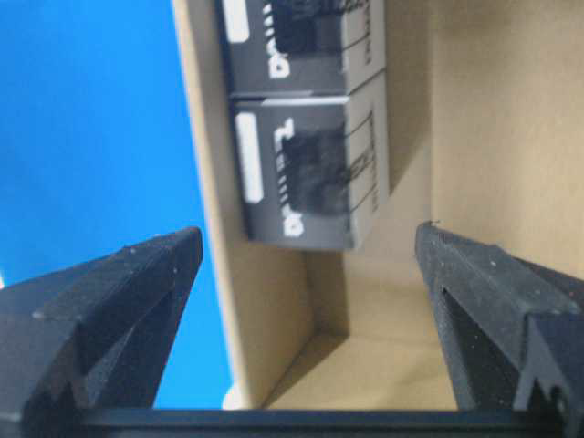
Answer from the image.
Query: Is the box at 310,173 less than 13 cm away from where the picture was taken? (Y/N)
Result: N.
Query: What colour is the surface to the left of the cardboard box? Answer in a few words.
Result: Bright blue
Query: In three-dimensional space, how far apart are pixel 50,378 and the box at 310,173, in cm? Leave out the unit.
Result: 15.6
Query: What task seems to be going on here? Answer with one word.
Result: Packing
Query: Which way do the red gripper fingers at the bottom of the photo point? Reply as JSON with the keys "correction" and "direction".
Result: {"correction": "The gripper fingers are black, not red.", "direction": "inward and up, towards the middle of the photo"}
Query: Quick one: depth of pixel 313,26, in cm? Leave out the unit.
Result: 20.1
Query: Does the camera see pixel 50,378 from a shorter distance than pixel 480,235? (Y/N)
Result: Y.
